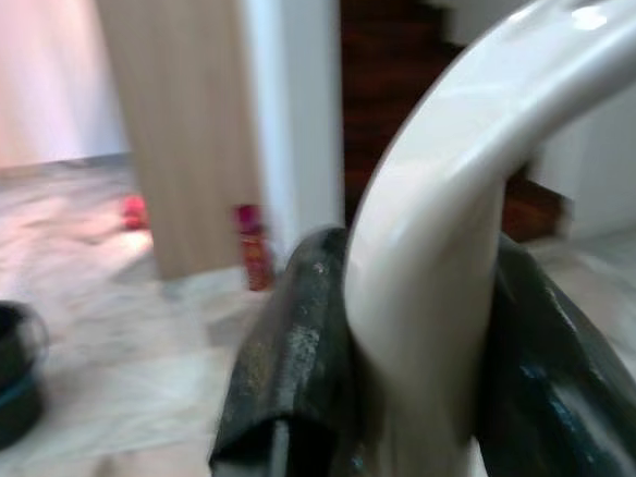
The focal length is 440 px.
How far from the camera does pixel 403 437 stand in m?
0.07

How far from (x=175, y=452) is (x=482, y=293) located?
1.08 metres

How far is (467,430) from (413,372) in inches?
0.75

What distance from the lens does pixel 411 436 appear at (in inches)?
2.61

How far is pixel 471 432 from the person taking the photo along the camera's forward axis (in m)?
0.07

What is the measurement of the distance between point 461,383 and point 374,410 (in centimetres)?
1.3

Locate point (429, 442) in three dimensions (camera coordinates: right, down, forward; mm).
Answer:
(17, 31, 68)

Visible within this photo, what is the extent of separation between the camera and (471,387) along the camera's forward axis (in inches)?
2.54

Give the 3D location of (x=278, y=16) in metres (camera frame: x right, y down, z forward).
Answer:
(-0.087, -0.492, 0.972)

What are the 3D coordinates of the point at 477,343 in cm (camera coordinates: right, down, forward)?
(2.2, 1.5, 6.1)

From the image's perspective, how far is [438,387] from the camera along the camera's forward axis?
0.202 feet

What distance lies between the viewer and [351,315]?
0.198 feet

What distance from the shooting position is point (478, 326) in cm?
5.9

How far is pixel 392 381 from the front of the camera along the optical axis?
0.06m

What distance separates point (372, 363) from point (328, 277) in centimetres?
1.4

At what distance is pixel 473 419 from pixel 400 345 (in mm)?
22

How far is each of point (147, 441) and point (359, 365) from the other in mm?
1107

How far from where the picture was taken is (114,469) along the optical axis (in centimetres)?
95.1
